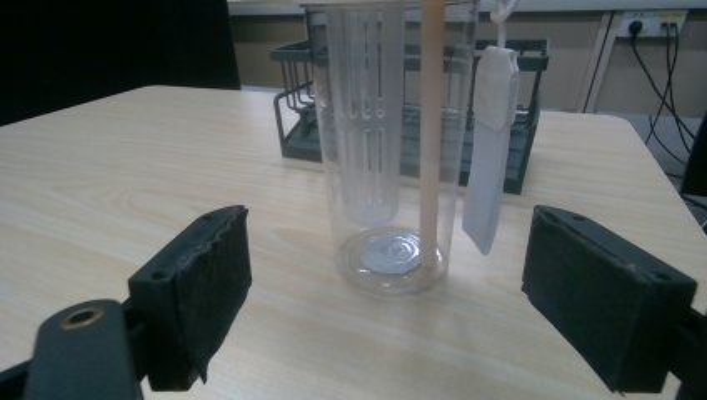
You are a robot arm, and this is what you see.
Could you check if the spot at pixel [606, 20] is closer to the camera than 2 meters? Yes
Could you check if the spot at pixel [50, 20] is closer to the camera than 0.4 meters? No
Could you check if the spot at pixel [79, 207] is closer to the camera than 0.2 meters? No
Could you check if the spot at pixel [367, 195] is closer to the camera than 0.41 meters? Yes
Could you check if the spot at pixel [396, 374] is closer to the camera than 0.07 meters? No
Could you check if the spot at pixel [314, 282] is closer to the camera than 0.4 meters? Yes
